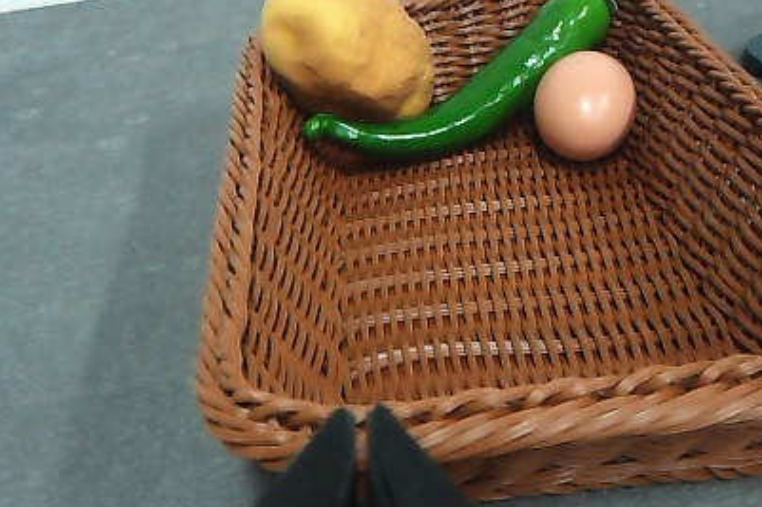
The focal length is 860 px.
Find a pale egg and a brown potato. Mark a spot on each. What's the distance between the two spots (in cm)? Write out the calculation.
Pale egg: at (586, 107), depth: about 36.0 cm
Brown potato: at (344, 44), depth: about 35.6 cm
Difference across the image: about 10.4 cm
Depth difference = 36.0 - 35.6 = 0.4 cm
Distance = sqrt(difference across the image^2 + depth difference^2) = sqrt(10.4^2 + 0.4^2) = 10.4 cm
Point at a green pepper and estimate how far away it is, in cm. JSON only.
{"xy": [472, 103], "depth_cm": 39.2}
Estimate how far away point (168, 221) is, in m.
0.399
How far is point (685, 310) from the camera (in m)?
0.298
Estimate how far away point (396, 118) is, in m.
0.387
